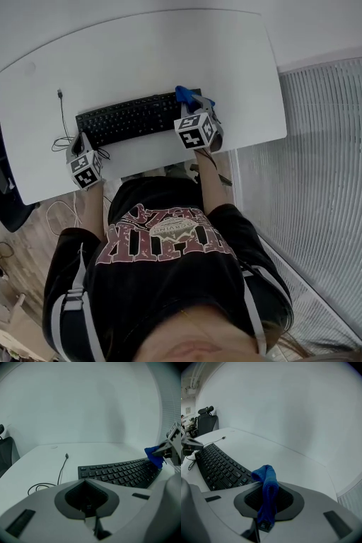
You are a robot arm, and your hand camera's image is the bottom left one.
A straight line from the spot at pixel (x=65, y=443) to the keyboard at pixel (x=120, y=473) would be 45 centimetres long.
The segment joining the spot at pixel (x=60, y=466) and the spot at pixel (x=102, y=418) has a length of 47 centimetres.
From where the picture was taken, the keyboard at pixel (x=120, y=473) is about 14 centimetres away.
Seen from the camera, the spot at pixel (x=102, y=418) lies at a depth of 41 centimetres.
